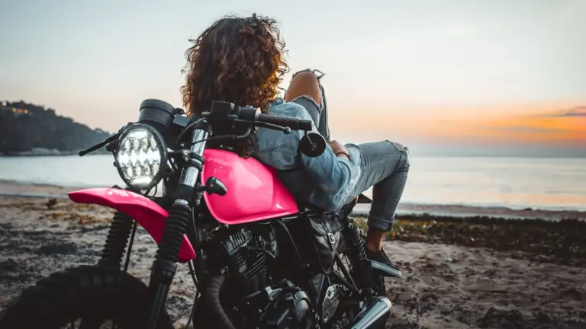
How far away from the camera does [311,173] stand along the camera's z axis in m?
2.27

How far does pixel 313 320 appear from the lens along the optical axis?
96.6 inches

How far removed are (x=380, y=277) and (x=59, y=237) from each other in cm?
483

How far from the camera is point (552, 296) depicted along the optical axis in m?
4.37

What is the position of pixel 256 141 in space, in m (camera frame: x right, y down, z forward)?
(-0.16, -0.10, 2.20)

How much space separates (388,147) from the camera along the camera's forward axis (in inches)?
114

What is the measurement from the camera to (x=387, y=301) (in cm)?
300

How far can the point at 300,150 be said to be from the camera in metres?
1.98

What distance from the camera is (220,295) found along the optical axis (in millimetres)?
2211

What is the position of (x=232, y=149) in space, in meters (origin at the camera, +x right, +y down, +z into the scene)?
(-0.25, -0.06, 2.07)

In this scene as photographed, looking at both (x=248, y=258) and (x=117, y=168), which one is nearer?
(x=117, y=168)

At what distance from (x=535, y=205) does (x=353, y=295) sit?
11.8m

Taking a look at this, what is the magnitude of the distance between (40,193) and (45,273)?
37.9ft

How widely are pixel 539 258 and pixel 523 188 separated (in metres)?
12.4

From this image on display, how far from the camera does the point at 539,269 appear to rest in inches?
211

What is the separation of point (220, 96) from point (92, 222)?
21.5 ft

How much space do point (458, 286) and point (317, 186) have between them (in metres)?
2.97

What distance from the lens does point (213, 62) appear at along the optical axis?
2.22 metres

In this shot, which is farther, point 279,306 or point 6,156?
point 6,156

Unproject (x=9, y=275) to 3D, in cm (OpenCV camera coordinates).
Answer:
(-252, 99, 453)

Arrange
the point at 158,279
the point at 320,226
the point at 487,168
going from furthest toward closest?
the point at 487,168, the point at 320,226, the point at 158,279

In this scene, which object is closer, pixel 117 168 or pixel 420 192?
pixel 117 168

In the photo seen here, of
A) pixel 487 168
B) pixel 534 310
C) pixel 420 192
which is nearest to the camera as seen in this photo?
pixel 534 310
